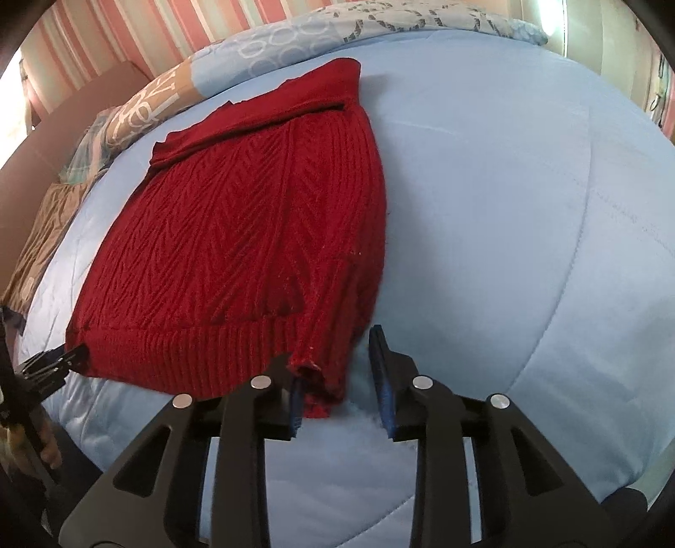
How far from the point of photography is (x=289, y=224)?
0.18 m

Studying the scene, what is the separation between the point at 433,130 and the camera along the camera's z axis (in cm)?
23.2

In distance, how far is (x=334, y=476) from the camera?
106 millimetres

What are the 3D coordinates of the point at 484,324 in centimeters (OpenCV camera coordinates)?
(8.2, 3.1, 12.7)

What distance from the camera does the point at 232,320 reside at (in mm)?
151

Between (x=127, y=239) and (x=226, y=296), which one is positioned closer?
(x=226, y=296)

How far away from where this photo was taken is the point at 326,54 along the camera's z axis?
569 mm

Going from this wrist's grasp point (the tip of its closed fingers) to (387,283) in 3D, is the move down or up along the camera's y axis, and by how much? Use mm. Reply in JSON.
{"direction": "up", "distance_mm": 29}

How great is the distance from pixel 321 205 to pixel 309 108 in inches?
7.96

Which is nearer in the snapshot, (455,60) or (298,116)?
(298,116)

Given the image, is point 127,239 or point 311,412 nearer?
point 311,412

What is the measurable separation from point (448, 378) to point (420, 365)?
0.02m

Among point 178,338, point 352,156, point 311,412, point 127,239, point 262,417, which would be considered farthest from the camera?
point 127,239

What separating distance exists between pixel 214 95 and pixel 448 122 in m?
0.79

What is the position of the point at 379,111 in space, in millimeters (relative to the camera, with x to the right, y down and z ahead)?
(52, -195, 277)

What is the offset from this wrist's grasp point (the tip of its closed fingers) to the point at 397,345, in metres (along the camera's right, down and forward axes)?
(0.032, 0.005, 0.006)

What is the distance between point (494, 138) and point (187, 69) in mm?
963

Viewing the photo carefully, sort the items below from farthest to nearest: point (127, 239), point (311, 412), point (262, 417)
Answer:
1. point (127, 239)
2. point (311, 412)
3. point (262, 417)

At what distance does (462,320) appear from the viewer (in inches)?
5.21

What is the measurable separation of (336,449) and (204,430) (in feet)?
0.26

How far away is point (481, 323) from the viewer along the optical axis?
0.13 metres

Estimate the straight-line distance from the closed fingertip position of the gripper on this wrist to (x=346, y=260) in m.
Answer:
0.04

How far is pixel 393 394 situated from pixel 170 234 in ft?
0.84

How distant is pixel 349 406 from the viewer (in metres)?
0.12

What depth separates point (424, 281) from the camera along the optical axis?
151 mm

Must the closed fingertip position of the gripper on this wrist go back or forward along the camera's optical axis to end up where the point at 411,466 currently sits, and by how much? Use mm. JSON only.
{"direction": "back", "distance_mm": 29}

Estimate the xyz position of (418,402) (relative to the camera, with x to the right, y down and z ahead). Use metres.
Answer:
(0.025, 0.041, 0.070)
